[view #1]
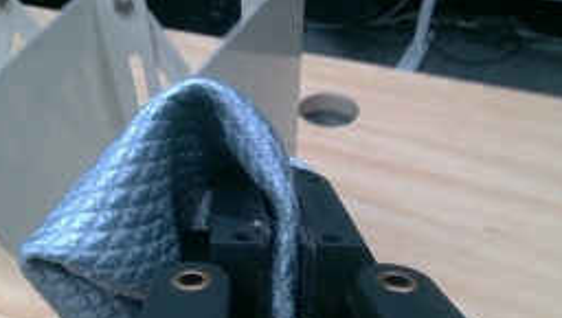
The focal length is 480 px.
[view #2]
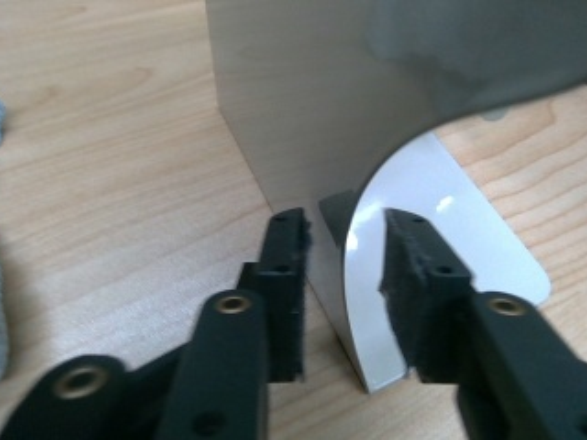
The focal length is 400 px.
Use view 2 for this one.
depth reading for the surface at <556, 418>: 4 centimeters
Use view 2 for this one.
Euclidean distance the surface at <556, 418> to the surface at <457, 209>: 13 centimeters
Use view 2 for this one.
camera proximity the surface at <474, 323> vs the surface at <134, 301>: The surface at <474, 323>
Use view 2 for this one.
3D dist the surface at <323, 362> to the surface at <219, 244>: 6 centimeters
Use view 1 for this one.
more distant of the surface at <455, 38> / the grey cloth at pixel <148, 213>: The surface at <455, 38>
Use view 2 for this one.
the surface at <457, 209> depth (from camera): 16 centimeters
